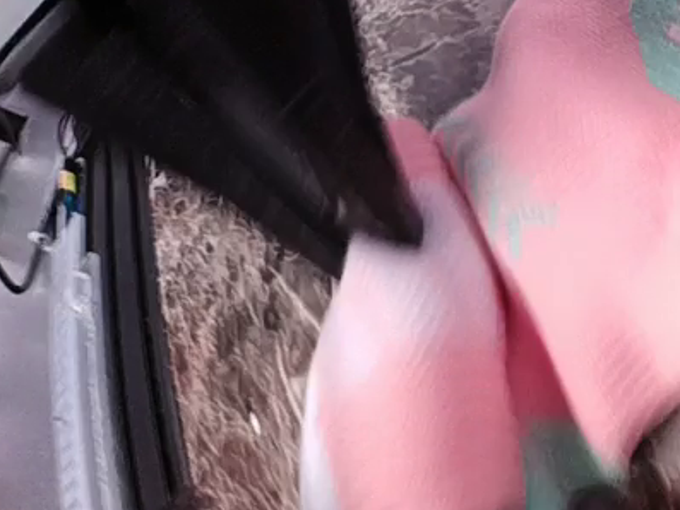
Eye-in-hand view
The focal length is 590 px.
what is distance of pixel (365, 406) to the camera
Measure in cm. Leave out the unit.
9.3
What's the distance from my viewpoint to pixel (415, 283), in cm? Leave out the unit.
10.2
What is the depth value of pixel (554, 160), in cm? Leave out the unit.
10.7
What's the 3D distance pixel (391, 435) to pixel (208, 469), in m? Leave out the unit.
0.119
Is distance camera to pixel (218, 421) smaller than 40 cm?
yes
